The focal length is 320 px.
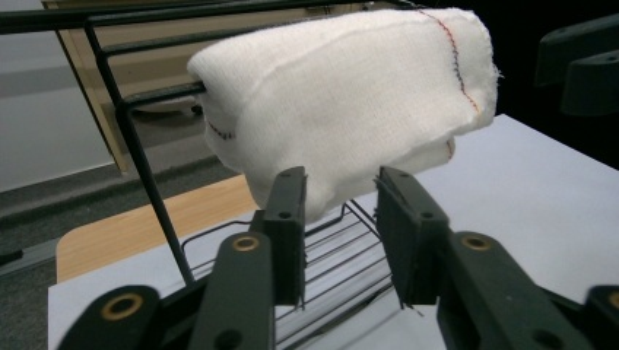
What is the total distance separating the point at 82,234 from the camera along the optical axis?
40.0 cm

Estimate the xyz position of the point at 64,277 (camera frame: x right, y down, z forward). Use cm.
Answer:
(-27.7, 11.6, 35.5)

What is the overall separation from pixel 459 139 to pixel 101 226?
59.1cm

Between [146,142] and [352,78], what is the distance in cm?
162.8

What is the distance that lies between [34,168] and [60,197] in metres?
0.144

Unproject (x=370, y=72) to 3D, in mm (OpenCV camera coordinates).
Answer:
(25, -42, 130)

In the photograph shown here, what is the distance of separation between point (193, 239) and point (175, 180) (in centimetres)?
106.4

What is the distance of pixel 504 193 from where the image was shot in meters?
0.477

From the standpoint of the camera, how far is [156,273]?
1.127ft

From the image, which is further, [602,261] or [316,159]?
[602,261]

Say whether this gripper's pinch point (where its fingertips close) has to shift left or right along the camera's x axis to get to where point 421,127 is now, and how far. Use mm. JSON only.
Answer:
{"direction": "right", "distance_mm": 39}

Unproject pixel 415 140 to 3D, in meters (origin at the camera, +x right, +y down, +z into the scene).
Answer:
(0.045, -0.015, 0.136)

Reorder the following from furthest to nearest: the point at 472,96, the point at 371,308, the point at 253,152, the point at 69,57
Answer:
the point at 69,57 → the point at 371,308 → the point at 472,96 → the point at 253,152

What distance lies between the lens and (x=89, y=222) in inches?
45.63

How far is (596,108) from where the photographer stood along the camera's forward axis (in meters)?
0.135

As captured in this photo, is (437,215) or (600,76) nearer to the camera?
(437,215)

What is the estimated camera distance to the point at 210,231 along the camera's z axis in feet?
1.283

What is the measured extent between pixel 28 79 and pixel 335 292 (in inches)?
47.52

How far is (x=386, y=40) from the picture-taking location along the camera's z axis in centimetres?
13.2

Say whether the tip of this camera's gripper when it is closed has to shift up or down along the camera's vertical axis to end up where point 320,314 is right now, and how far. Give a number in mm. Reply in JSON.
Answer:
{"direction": "down", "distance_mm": 133}

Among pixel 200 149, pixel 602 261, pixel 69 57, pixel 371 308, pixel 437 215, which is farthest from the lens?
pixel 200 149

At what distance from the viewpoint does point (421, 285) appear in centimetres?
7.7

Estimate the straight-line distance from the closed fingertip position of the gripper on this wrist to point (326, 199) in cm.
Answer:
2.0

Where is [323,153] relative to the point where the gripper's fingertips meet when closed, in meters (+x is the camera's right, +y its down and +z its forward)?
(-0.004, -0.016, 0.016)

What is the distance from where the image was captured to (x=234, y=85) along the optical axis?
4.40 inches

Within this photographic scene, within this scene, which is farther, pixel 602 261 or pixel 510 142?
pixel 510 142

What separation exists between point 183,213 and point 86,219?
98.8 cm
